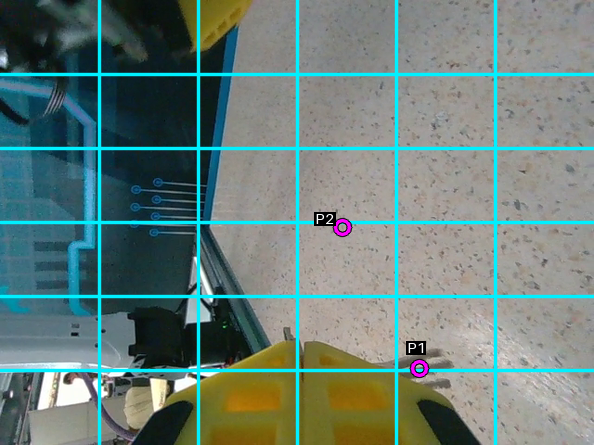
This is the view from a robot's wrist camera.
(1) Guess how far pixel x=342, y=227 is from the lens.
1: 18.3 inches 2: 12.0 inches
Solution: 2
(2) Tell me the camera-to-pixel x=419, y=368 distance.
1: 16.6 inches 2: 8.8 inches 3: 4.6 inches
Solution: 2
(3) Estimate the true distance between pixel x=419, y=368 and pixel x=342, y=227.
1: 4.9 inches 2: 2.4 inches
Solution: 1
